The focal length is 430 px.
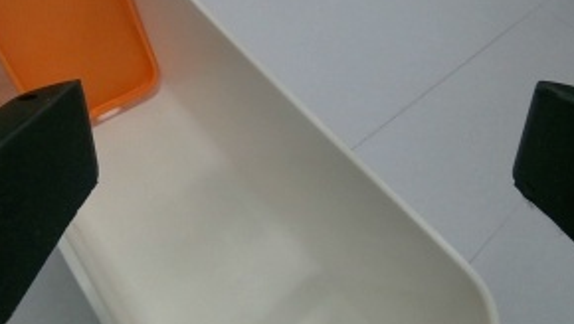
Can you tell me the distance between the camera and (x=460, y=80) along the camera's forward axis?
1.034ft

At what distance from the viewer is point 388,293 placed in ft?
0.60

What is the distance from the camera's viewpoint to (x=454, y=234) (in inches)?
9.93

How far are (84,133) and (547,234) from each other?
26.9cm

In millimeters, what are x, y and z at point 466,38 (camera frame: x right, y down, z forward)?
(143, -99, 339)

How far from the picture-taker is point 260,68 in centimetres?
17.0

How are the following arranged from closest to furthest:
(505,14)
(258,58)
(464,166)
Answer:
(464,166)
(258,58)
(505,14)

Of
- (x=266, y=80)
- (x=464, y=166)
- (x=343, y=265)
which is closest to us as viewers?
(x=266, y=80)

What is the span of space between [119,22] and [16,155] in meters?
0.20

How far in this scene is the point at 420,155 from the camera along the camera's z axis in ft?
0.91

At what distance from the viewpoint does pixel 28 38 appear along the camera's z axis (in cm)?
21.6

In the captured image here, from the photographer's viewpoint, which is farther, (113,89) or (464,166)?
(464,166)

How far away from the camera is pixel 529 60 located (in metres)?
0.34

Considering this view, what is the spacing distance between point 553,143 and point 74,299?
0.680 ft

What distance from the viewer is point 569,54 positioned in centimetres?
34.8

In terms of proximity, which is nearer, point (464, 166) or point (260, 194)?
point (260, 194)

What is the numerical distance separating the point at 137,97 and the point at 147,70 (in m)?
0.02

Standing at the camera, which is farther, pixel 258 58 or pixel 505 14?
pixel 505 14

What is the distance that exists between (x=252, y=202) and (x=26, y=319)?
0.392 feet

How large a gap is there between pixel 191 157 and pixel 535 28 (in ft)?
1.01

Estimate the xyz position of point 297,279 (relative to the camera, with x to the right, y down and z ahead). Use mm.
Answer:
(5, 60, 224)

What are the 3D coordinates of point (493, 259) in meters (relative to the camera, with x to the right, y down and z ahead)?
(0.116, 0.055, 0.248)

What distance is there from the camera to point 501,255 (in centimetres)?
25.0
